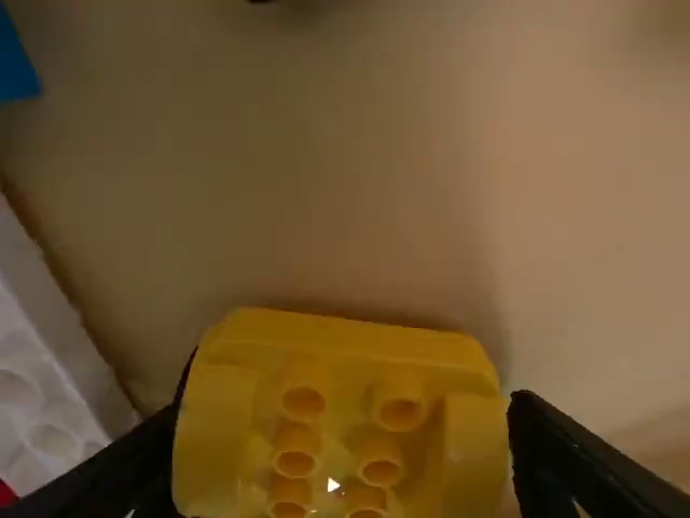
Tell me which is closer to the gripper: the white studded block seen at (66, 407) or the yellow block seen at (315, 416).

yellow block

